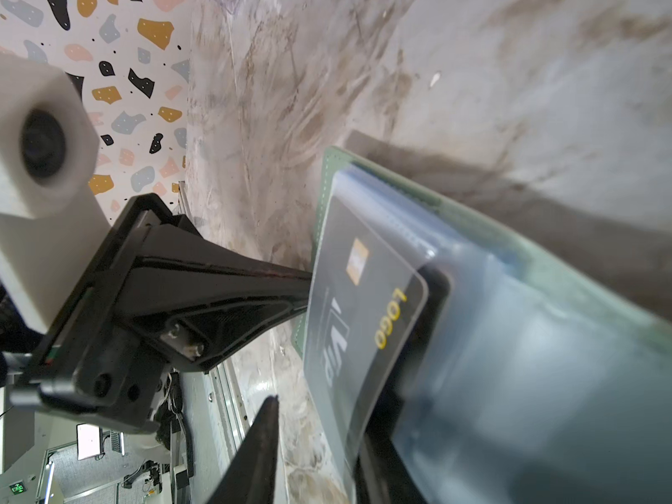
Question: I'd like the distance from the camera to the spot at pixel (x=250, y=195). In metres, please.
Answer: about 0.220 metres

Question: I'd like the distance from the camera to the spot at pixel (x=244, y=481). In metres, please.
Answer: about 0.061 metres

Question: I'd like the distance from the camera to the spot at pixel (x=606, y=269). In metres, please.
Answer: about 0.057 metres

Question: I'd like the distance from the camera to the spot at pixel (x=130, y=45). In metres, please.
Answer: about 0.449 metres

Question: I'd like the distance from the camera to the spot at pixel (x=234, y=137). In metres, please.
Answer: about 0.253 metres

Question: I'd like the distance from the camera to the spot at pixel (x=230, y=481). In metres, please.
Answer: about 0.061 metres

